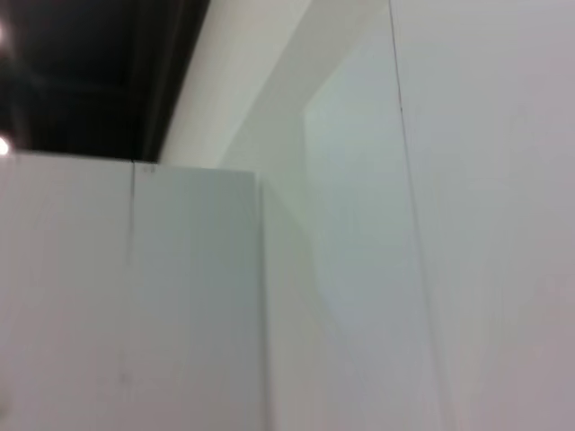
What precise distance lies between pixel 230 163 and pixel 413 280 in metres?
1.05

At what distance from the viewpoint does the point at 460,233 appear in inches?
26.70

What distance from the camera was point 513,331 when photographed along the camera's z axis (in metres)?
0.59

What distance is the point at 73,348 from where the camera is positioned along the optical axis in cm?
127.0

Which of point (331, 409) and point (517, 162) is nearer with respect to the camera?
point (517, 162)

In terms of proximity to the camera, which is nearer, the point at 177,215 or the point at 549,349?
the point at 549,349

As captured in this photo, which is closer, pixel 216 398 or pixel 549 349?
pixel 549 349

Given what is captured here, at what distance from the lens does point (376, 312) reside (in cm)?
85.8

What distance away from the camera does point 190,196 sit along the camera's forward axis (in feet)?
4.54

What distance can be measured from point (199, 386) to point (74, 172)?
1.978ft

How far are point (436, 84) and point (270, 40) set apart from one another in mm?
739

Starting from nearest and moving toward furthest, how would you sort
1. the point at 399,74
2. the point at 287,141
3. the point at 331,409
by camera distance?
the point at 399,74 < the point at 331,409 < the point at 287,141

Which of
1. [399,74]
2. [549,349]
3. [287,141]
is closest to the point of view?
[549,349]

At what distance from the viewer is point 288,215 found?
48.52 inches

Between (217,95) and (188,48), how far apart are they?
58.4cm

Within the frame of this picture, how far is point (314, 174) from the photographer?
1093 mm

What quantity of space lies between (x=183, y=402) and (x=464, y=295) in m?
0.84

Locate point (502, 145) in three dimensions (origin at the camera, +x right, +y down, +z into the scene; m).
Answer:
(0.236, -0.082, 0.618)

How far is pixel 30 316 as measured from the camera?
1.27 m

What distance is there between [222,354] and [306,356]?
0.28 meters

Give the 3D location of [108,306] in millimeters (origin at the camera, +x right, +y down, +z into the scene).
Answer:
(-439, 213, 1300)

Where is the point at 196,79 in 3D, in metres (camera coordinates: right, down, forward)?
(-0.396, -0.564, 2.231)

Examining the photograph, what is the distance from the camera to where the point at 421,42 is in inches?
30.12
